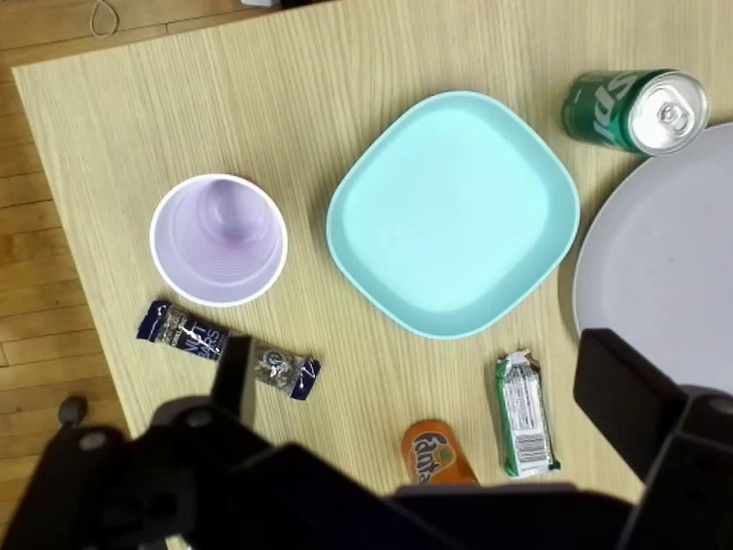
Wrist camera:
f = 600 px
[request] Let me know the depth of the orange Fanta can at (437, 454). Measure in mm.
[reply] 533 mm
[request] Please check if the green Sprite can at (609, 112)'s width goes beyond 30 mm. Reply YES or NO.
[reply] YES
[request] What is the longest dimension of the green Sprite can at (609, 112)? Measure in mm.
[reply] 103 mm
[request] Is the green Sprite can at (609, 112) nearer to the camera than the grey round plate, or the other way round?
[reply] the green Sprite can
